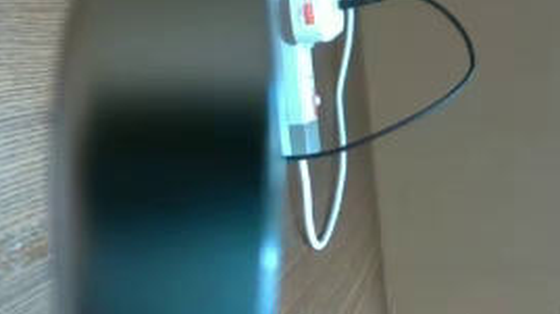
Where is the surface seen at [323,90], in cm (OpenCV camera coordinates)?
(4.5, -7.2, 75.0)

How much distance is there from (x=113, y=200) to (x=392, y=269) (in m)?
0.987

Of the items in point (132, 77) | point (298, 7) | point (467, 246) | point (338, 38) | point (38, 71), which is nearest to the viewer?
point (132, 77)

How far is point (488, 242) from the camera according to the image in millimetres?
961

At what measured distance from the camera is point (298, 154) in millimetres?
611

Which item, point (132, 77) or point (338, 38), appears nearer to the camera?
point (132, 77)

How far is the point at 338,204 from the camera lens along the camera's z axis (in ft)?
2.545

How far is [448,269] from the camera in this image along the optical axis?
0.986 meters

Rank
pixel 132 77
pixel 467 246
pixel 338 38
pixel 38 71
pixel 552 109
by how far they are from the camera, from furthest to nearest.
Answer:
pixel 467 246 → pixel 552 109 → pixel 338 38 → pixel 38 71 → pixel 132 77

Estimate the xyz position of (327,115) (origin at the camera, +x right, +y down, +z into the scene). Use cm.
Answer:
(5.0, -4.6, 76.3)

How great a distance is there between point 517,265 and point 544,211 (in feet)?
0.271

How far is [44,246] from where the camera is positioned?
0.928 ft

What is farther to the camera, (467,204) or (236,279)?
(467,204)

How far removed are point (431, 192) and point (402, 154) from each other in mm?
65

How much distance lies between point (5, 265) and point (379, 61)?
757 millimetres

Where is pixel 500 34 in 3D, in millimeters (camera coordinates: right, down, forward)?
(275, -155, 901)

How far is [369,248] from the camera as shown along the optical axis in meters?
0.931

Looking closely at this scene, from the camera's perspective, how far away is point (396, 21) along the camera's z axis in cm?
93.7

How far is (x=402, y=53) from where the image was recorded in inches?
37.11

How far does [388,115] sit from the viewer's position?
3.169 ft

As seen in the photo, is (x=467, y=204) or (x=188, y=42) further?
(x=467, y=204)

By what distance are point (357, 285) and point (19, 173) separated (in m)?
0.632

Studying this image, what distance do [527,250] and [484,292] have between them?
8.3 centimetres
